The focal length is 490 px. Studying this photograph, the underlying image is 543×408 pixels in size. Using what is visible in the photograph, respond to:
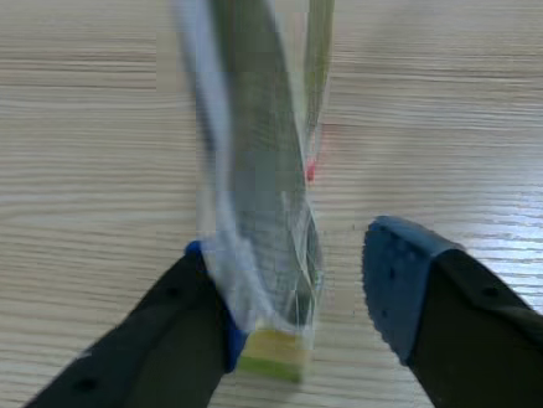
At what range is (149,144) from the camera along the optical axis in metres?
0.238

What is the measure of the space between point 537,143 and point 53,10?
0.283m

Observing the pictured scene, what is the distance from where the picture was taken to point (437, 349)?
0.365 ft

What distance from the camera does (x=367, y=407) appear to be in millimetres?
166

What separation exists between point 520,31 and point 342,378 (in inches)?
8.35

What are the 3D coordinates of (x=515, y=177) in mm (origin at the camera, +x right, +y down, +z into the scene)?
(107, -11, 213)

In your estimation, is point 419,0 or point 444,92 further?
point 419,0

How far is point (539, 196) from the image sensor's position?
8.14 inches

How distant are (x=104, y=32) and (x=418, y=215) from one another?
20.7 centimetres

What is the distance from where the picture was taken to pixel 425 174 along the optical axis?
0.217 m

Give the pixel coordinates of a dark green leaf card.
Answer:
(251,150)

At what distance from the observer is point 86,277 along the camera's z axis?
0.201m

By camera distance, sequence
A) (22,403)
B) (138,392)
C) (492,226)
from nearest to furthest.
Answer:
1. (138,392)
2. (22,403)
3. (492,226)

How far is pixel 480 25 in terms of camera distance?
0.881 feet

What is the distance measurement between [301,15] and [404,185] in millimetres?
127

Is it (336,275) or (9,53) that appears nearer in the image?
(336,275)

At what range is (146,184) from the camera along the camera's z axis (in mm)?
225

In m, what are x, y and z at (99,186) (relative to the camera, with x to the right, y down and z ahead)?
(-0.079, -0.008, 0.226)
